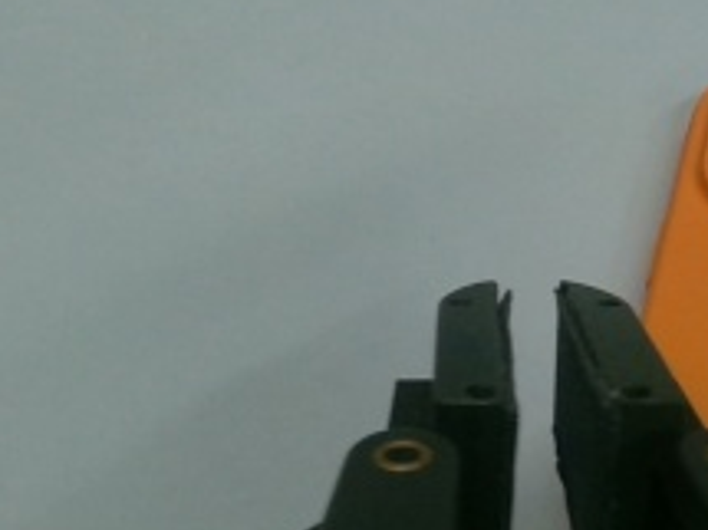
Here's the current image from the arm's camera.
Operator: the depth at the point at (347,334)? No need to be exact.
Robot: I'd say 16 cm.
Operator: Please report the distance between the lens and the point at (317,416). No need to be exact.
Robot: The camera is 15 cm from the point at (317,416).
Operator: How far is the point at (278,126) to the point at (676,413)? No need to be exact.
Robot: It comes to 15 cm.
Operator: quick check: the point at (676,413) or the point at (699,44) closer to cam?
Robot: The point at (676,413), it seems.
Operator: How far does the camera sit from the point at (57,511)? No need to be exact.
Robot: About 15 cm.
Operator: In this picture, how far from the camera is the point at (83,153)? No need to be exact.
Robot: The point at (83,153) sits about 20 cm away.
